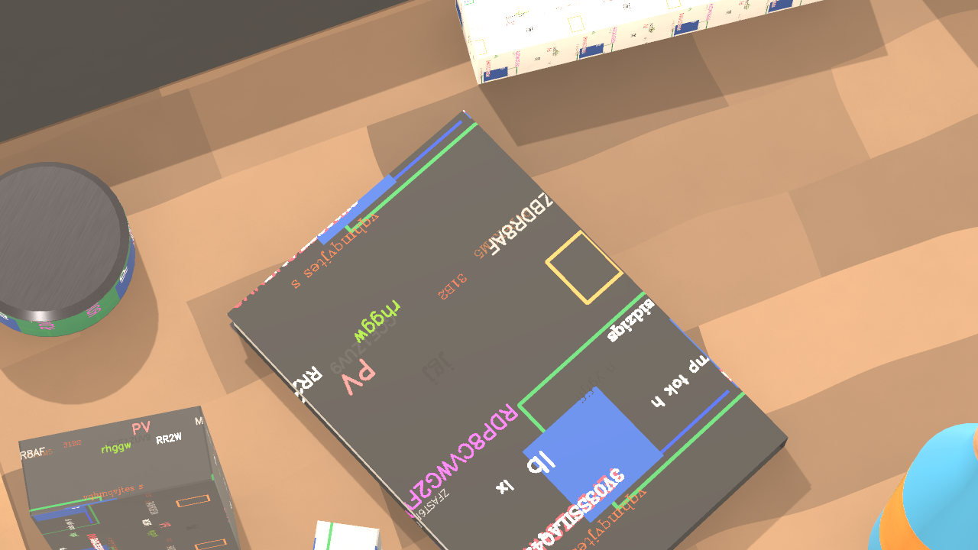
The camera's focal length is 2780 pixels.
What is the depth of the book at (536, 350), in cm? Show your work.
Actual span: about 16.5 cm
Opposite edges: (386, 491), (622, 270)
Span in the image = sqrt((622 - 386)^2 + (491 - 270)^2) = 323 px
Distance from the camera = focal length * actual span / span in the image = 2780 * 16.5 / 323 = 142.0 cm
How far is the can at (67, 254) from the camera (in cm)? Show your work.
Actual span: about 8.6 cm
Opposite edges: (67, 164), (67, 334)
Span in the image = 334 - 164 = 170 px
Distance from the camera = focal length * actual span / span in the image = 2780 * 8.6 / 170 = 140.6 cm
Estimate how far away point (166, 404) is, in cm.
140.3
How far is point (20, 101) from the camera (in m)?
1.729
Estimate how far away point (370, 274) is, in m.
1.406
